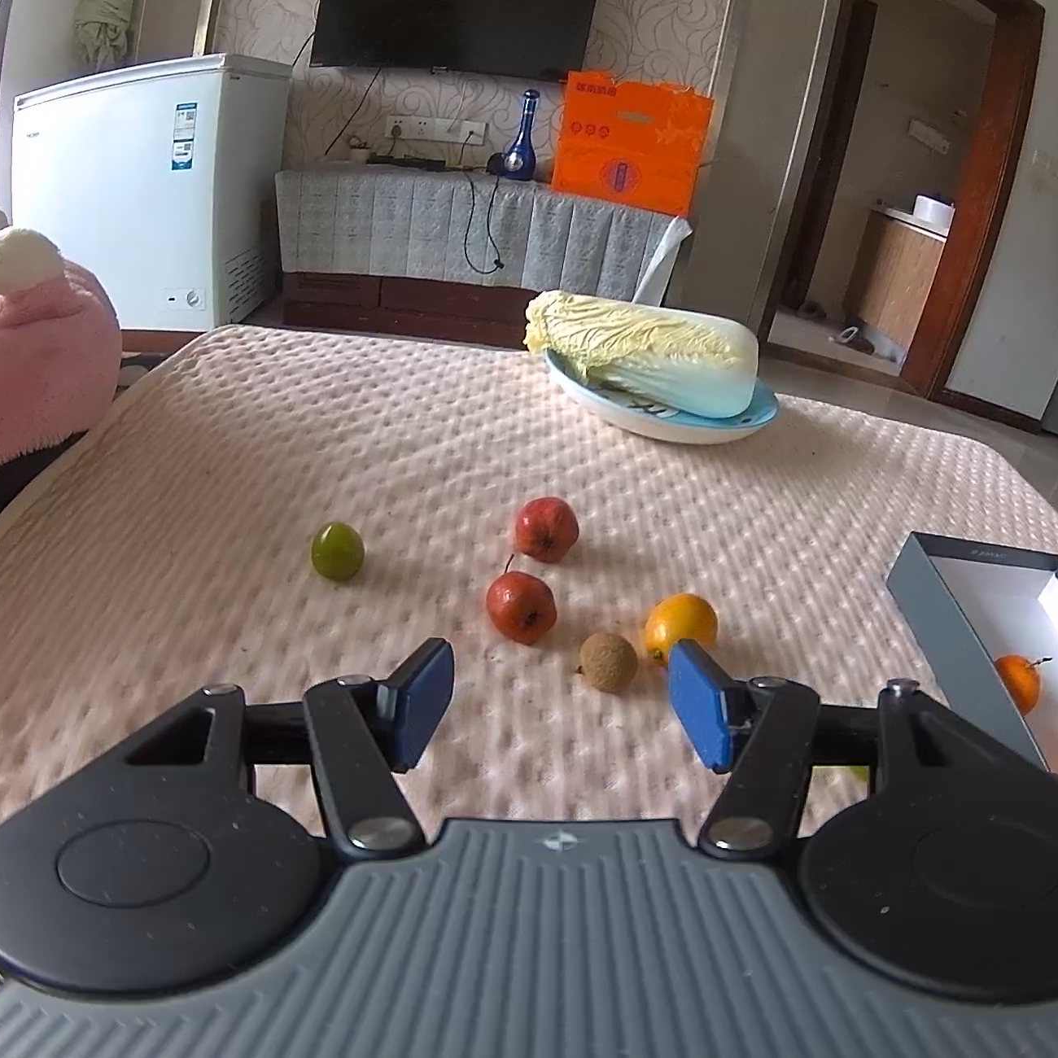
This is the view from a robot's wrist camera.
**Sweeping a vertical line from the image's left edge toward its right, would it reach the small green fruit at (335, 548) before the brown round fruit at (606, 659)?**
yes

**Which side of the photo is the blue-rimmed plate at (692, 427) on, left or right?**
right

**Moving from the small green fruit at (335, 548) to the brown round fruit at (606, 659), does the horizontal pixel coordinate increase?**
yes

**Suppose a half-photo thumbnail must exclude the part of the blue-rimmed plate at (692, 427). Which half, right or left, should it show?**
left

